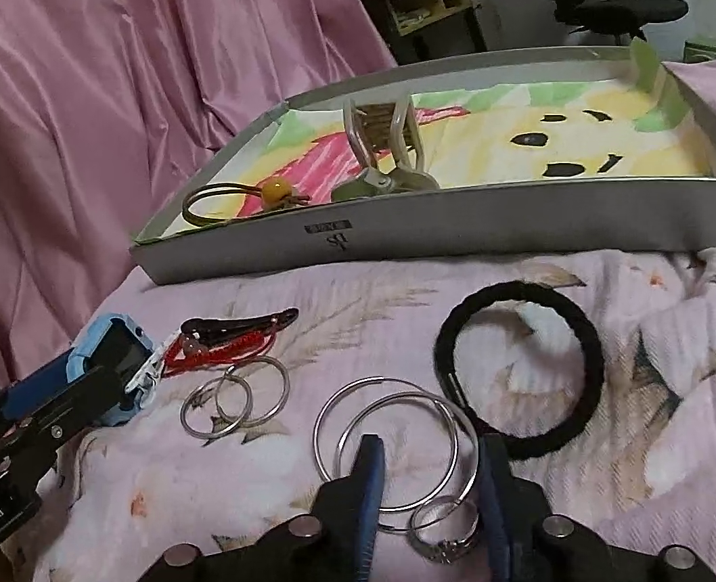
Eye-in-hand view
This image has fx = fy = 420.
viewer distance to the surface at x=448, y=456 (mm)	107
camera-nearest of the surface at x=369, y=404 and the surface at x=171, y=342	surface at x=369, y=404
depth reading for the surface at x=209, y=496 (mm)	107
